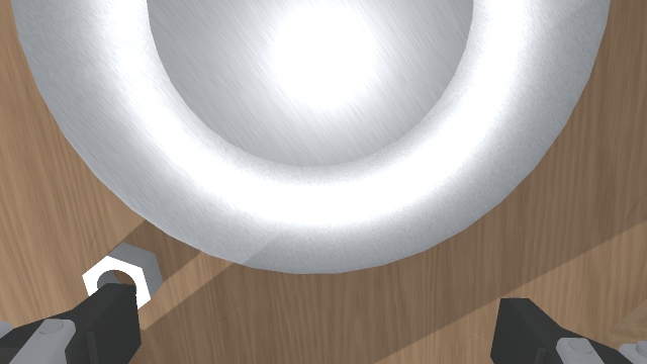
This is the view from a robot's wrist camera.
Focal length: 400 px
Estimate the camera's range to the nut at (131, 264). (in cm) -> 20.8
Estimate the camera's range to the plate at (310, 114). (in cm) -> 19.9
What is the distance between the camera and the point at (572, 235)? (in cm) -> 22.0
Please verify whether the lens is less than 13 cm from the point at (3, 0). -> no
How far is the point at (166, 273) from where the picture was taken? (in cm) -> 22.8
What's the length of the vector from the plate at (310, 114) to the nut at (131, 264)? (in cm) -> 12.0
